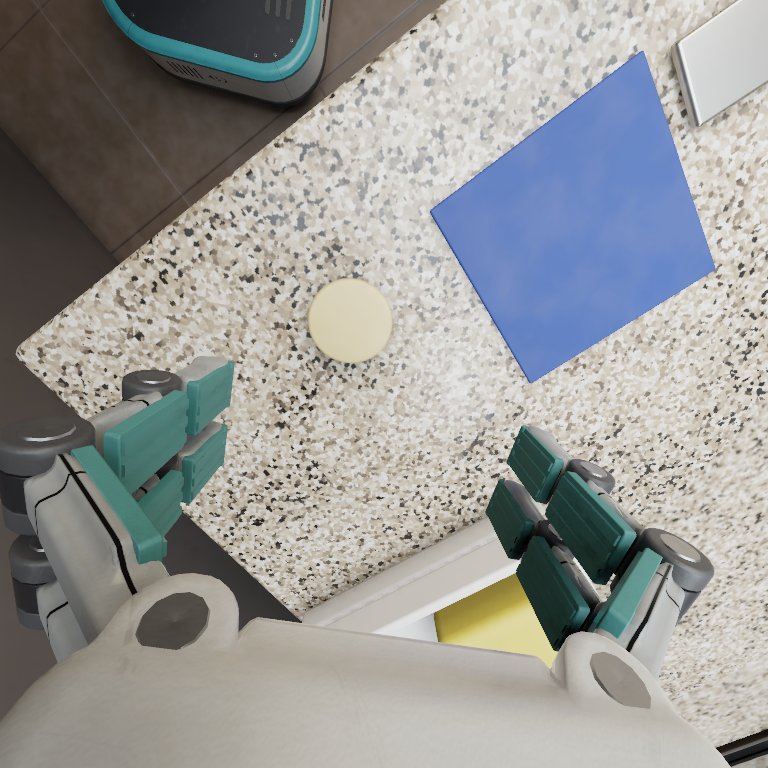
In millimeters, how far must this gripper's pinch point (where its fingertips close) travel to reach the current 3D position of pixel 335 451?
204

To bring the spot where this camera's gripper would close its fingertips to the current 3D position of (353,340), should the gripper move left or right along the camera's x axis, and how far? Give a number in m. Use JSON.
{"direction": "left", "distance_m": 0.021}

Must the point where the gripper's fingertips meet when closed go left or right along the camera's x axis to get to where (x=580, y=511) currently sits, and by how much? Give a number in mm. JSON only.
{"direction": "right", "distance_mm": 66}

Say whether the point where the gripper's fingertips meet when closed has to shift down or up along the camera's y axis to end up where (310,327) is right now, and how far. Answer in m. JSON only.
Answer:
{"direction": "up", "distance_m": 0.073}

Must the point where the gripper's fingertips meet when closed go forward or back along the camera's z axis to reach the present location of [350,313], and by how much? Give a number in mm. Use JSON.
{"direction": "forward", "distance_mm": 137}

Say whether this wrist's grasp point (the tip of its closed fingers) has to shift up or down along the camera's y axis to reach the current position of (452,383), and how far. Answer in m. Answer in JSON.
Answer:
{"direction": "up", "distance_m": 0.026}

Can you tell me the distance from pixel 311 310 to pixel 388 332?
67mm

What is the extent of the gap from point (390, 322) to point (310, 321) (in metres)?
0.067

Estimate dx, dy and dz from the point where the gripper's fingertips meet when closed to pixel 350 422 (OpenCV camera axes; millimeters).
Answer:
(-28, 12, 185)

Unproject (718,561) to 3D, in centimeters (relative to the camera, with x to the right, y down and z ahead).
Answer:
(40.6, 21.5, 41.1)

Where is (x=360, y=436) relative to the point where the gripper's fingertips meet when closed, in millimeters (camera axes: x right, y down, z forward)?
(-18, 27, 190)

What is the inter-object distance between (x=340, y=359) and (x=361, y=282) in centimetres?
6.8

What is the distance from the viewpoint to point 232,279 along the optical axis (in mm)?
283

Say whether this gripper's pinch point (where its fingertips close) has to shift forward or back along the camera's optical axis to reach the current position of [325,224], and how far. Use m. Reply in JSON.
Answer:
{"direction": "forward", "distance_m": 0.125}

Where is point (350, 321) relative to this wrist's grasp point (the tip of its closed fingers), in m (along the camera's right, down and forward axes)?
(-0.023, -0.078, 0.139)

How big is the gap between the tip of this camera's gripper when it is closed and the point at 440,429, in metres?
0.201

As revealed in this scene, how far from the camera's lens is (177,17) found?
72.5cm

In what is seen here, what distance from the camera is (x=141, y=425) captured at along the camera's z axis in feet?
0.266

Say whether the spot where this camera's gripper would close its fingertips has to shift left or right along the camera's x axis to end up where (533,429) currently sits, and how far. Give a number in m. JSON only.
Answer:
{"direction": "right", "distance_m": 0.067}

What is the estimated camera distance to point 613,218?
27.4 centimetres
